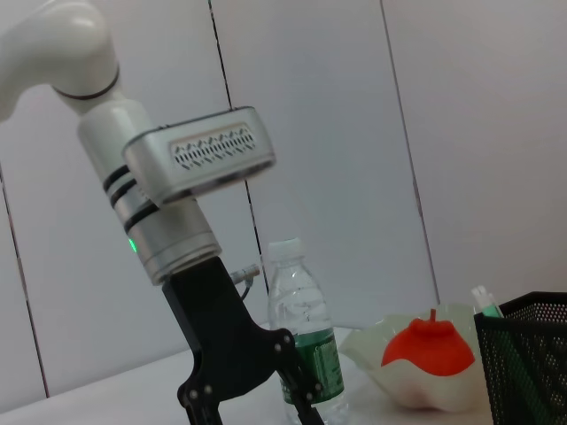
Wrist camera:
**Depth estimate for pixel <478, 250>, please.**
63.9 centimeters.

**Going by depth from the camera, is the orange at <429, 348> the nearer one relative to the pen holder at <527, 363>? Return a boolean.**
False

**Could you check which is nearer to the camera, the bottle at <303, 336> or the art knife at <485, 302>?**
The art knife.

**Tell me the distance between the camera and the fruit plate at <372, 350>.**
58.6 centimeters.

